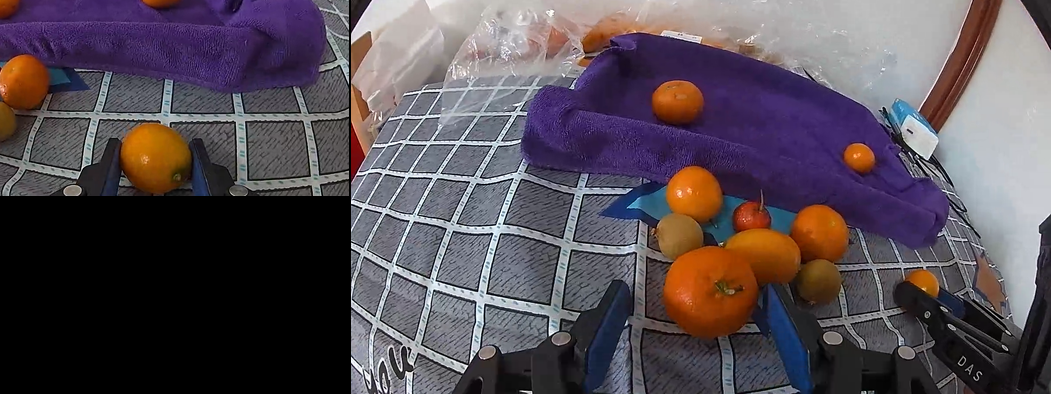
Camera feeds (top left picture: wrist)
Q1. I'm about to grab the yellow-orange citrus at column 155, row 157. How wide is it?
A: 18 mm
B: 31 mm
A1. B

Q2. Give the depth of the grey checked cloth at column 288, row 151 relative to the camera.
A: 80 mm
B: 114 mm
A2. B

Q3. Distance, the grey checked cloth at column 288, row 151 to the yellow-orange citrus at column 155, row 157?
A: 47 mm
B: 30 mm
C: 75 mm
A3. C

